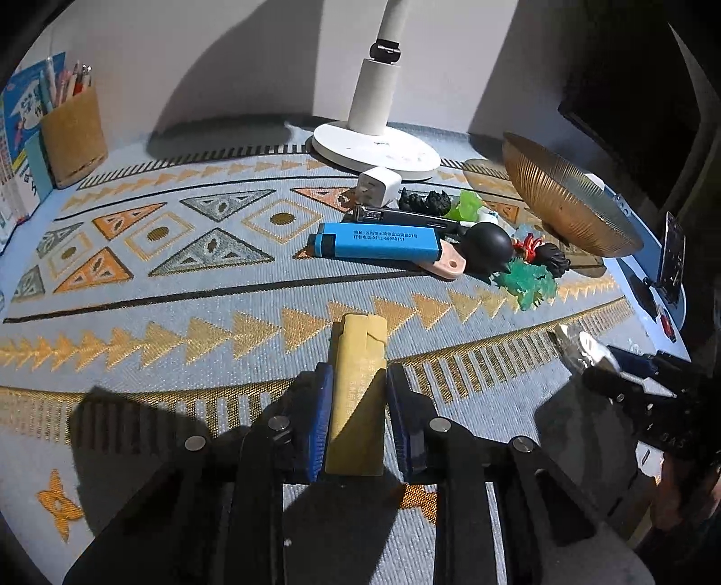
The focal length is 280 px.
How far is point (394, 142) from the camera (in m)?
0.298
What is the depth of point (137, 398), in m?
0.097
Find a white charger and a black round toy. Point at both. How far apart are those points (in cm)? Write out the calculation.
White charger: at (379, 186), depth ≈ 20.6 cm
Black round toy: at (486, 246), depth ≈ 18.0 cm
Offset in the image plane ≈ 9.2 cm
Depth offset = 20.6 - 18.0 = 2.6 cm
Straight-line distance = sqrt(offset in the image plane^2 + depth offset^2) = sqrt(9.2^2 + 2.6^2) = 9.6 cm
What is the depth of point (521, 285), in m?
0.187
